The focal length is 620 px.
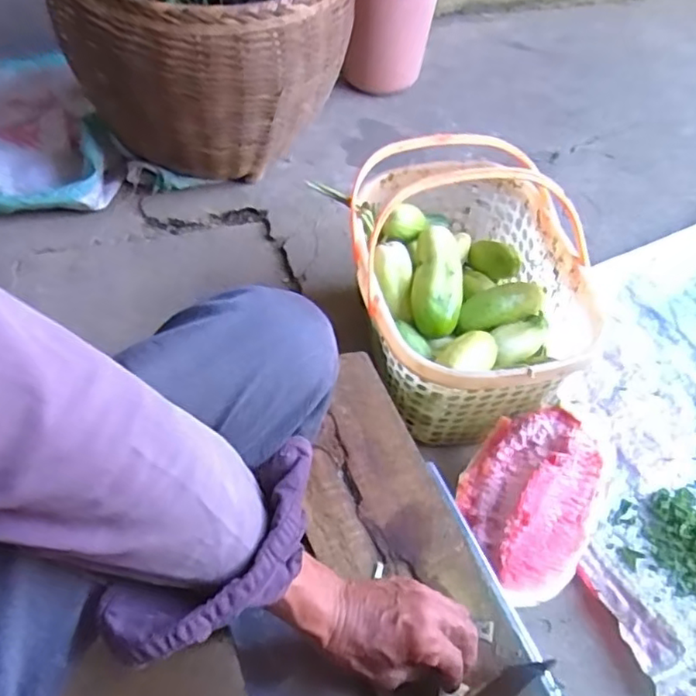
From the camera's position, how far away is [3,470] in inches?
10.89

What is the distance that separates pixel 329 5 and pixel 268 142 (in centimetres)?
24.7

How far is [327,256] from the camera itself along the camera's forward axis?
1.12 meters

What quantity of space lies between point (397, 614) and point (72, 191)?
960mm

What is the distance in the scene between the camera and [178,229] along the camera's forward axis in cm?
117.0

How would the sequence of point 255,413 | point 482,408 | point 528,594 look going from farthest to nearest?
point 482,408
point 528,594
point 255,413

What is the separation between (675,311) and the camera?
44.15 inches

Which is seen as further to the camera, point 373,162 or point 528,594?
point 373,162

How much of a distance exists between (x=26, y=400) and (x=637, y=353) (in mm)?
1002

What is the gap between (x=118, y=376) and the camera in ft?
1.06

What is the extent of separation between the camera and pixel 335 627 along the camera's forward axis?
477 millimetres

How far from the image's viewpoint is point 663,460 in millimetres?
927

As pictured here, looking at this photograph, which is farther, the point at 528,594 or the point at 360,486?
the point at 528,594

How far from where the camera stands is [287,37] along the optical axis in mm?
951

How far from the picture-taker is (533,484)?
0.77m

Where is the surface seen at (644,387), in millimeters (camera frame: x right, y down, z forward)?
(485, 64, 1008)

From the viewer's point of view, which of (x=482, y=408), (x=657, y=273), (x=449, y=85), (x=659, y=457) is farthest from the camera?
(x=449, y=85)

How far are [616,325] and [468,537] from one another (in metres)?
0.63

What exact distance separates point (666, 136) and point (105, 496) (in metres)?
1.57

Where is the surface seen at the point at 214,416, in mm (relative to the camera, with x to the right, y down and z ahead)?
(-87, 45, 407)

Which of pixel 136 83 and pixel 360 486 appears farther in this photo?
pixel 136 83

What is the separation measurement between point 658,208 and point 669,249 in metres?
0.11

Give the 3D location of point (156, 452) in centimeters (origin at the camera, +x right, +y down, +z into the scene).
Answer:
(-10.1, 5.5, 32.9)
